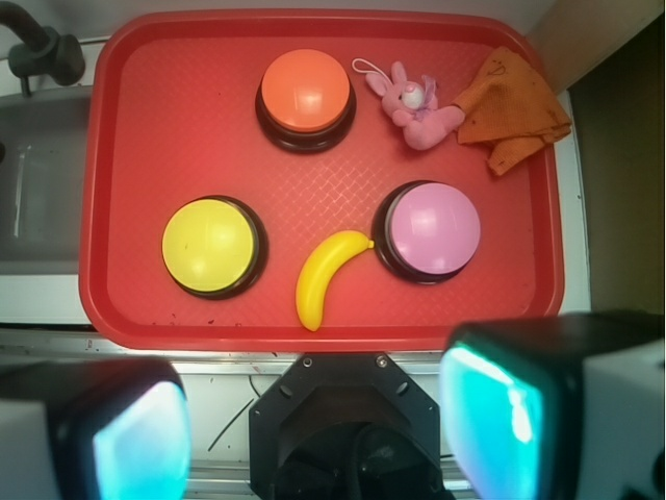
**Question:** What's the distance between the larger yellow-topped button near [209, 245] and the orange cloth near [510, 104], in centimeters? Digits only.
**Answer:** 26.2

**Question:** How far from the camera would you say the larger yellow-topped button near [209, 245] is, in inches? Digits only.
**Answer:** 10.2

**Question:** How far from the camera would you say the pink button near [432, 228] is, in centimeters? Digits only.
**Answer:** 26.2

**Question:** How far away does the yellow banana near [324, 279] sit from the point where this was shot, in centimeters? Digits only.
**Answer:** 27.8

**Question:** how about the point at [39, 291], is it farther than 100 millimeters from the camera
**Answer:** yep

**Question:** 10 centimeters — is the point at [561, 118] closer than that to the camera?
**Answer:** nope

